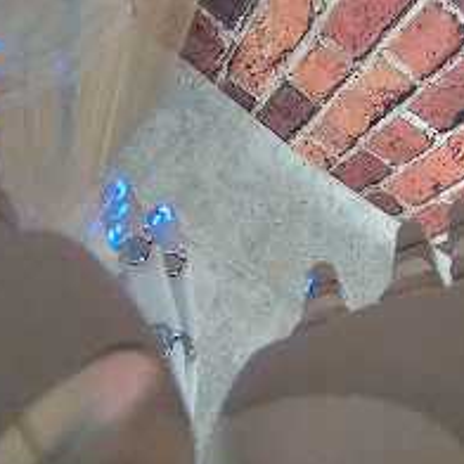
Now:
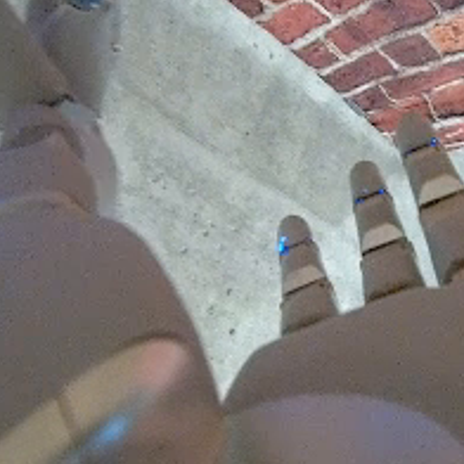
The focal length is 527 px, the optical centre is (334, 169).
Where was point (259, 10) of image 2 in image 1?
[399, 211]
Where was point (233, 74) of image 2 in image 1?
[375, 274]
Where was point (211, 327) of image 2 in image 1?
out of view
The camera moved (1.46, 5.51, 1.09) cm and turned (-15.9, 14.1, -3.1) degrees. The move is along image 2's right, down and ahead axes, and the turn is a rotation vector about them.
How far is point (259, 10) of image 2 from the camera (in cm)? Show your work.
Same point in image 1: (399, 211)
Lens distortion: small, but non-square pixels can throw off triangulation
Depth ≈ 79.1 cm
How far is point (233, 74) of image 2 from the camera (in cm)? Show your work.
Same point in image 1: (375, 274)
Lens distortion: small, but non-square pixels can throw off triangulation
Depth ≈ 86.1 cm
